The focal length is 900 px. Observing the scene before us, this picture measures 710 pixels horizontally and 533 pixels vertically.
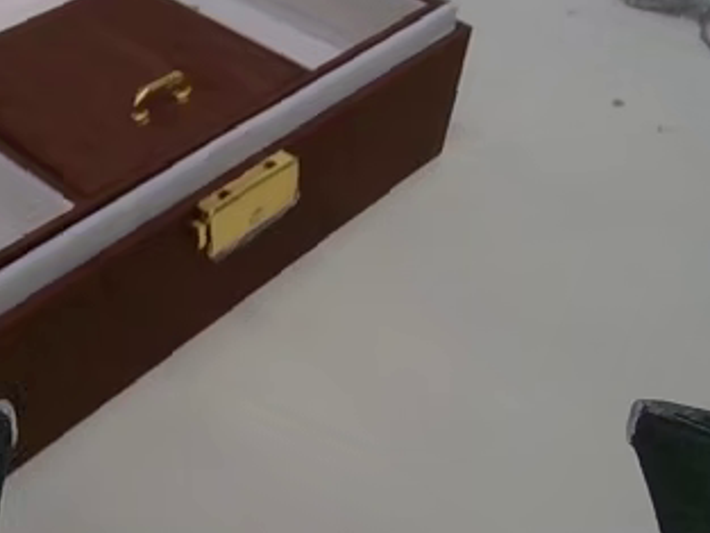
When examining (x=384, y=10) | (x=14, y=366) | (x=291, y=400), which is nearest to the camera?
(x=14, y=366)

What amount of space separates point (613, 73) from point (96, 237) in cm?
25.5

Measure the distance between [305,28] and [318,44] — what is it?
0.043 ft

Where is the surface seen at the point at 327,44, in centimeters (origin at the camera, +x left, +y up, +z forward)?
(1.0, 7.7, 32.2)

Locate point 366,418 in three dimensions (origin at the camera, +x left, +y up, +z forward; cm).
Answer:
(-0.3, -4.1, 24.3)

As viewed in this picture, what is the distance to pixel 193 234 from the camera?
228mm

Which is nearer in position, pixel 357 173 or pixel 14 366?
pixel 14 366

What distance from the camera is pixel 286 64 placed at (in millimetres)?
260

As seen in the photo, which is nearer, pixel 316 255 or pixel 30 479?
pixel 30 479

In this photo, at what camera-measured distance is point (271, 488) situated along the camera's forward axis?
223 mm

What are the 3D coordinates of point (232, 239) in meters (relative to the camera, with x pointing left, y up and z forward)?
(0.033, 0.007, 0.236)

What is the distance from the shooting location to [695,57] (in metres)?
0.402

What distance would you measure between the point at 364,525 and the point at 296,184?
0.303 ft

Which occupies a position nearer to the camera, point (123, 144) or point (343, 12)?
point (123, 144)

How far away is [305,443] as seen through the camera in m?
0.235

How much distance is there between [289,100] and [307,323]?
6.5 cm

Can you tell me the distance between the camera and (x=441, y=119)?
0.320 metres

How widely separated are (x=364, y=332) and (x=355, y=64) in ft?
0.253

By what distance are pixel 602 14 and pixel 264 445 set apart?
11.03 inches

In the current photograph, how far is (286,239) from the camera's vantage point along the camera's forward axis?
270mm

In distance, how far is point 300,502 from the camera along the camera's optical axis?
0.726ft

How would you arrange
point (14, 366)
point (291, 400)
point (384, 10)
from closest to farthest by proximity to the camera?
point (14, 366) < point (291, 400) < point (384, 10)

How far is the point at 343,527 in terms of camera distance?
0.217 m
